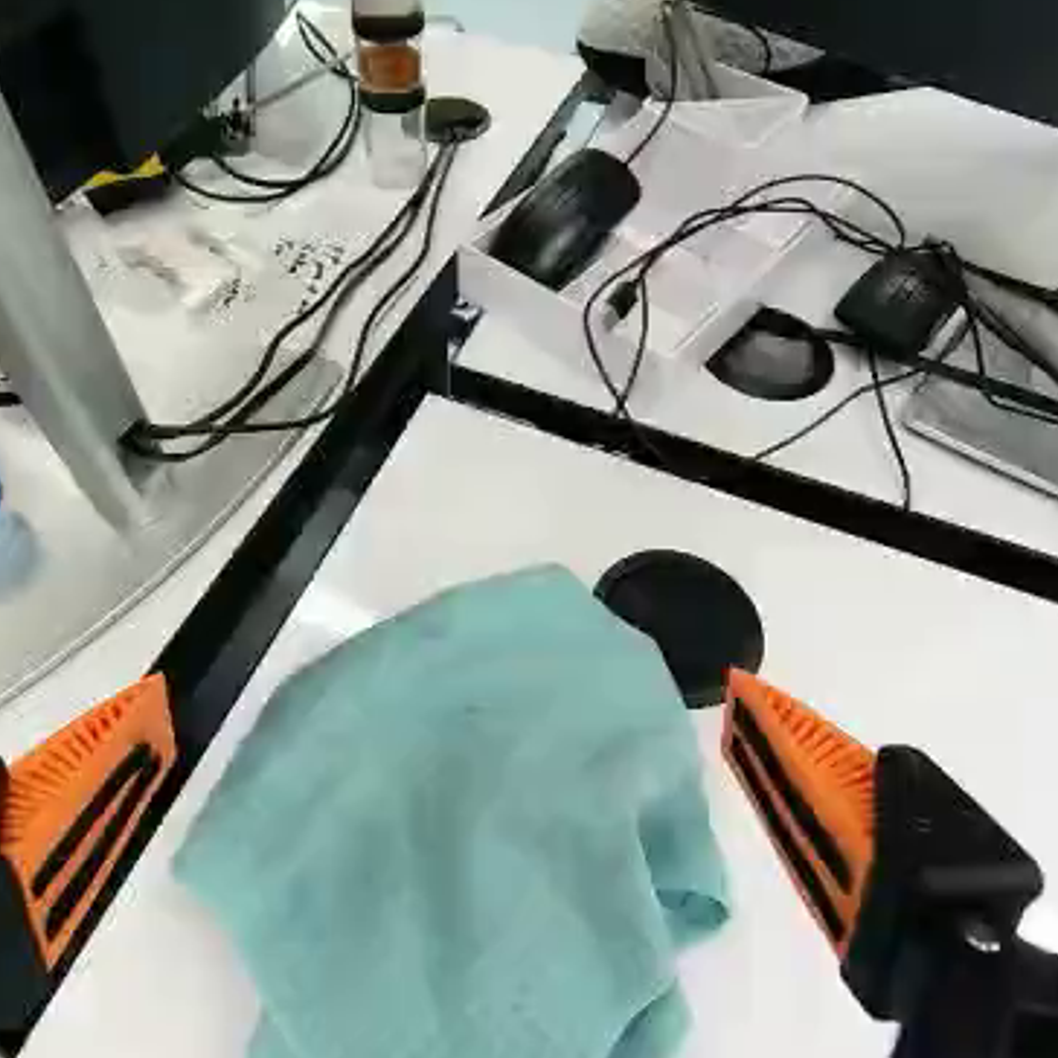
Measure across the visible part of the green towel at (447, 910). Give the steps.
Actual size: about 19.1 cm
Endpoints: (241, 950), (718, 859)
Size in pixels = sqrt((718 - 241)^2 + (950 - 859)^2) = 486 px
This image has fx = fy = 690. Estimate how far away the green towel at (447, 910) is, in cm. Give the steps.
Distance from the camera = focal length * actual size / size in pixels = 690 * 19.1 / 486 = 27.1 cm
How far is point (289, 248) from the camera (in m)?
0.585
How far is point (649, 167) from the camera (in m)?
0.455
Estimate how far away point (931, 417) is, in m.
0.420
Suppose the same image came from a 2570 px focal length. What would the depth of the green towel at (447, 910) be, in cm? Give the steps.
Distance from the camera = focal length * actual size / size in pixels = 2570 * 19.1 / 486 = 101.0 cm
